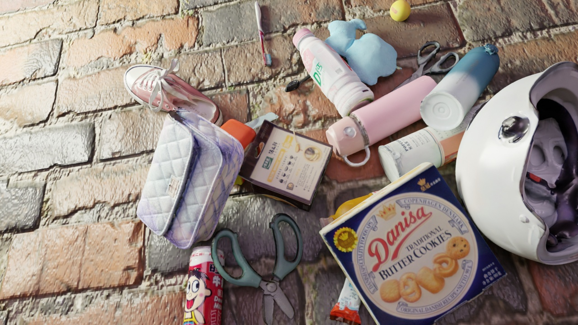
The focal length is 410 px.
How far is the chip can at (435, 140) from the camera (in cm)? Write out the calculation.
Edges: (378, 149), (481, 105)
True size across the view ≈ 18.1 cm
Apparent size = √((481 - 378)² + (149 - 105)²) = 112 px
Depth = focal length · true size / apparent size = 410 · 18.1 / 112 = 66.3 cm
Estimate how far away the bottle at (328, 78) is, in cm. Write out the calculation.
Edges: (298, 30), (359, 108)
True size across the view ≈ 18.1 cm
Apparent size = √((359 - 298)² + (108 - 30)²) = 99 px
Depth = focal length · true size / apparent size = 410 · 18.1 / 99 = 75.0 cm
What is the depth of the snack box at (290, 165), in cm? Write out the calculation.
Edges: (247, 151), (321, 180)
True size across the view ≈ 13.3 cm
Apparent size = √((321 - 247)² + (180 - 151)²) = 79 px
Depth = focal length · true size / apparent size = 410 · 13.3 / 79 = 69.0 cm
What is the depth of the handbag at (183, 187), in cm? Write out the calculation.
Edges: (207, 119), (159, 236)
True size across the view ≈ 19.5 cm
Apparent size = √((207 - 159)² + (236 - 119)²) = 126 px
Depth = focal length · true size / apparent size = 410 · 19.5 / 126 = 63.5 cm
